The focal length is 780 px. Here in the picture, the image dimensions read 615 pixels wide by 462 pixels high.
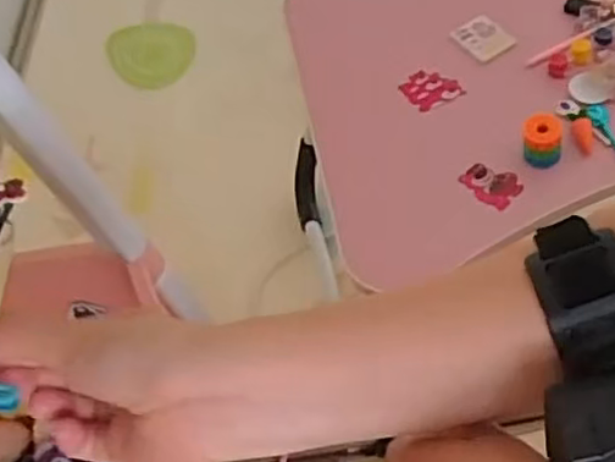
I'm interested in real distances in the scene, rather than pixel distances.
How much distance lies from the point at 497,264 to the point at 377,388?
0.064 metres

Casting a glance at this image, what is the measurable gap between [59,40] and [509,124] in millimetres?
920

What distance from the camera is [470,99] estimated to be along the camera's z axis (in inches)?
25.28

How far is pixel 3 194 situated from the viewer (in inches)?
16.87

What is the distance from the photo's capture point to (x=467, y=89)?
0.649 metres

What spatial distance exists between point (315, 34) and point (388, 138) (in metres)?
0.128

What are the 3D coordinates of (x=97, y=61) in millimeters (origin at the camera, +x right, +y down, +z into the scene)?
(-306, -265, 1350)

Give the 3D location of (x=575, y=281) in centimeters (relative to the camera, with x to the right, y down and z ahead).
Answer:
(9.6, 1.8, 26.5)

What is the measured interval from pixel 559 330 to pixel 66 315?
0.501m

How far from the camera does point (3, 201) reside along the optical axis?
0.425 m

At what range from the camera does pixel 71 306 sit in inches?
26.94

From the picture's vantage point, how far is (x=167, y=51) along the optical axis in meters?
1.192

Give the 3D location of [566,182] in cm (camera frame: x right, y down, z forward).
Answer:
(19.7, -3.7, 56.5)

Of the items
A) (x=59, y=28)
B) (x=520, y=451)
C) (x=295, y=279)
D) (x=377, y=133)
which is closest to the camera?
(x=520, y=451)

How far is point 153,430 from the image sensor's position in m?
0.315

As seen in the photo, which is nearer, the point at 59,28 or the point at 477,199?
the point at 477,199

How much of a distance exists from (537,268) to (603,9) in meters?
0.474

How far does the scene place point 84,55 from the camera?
53.18 inches

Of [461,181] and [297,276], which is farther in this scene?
[297,276]

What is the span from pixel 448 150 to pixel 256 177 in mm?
457

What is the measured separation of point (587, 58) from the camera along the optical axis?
627 millimetres

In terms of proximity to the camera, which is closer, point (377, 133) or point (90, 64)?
point (377, 133)

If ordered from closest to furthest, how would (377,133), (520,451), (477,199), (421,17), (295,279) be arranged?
(520,451)
(477,199)
(377,133)
(421,17)
(295,279)
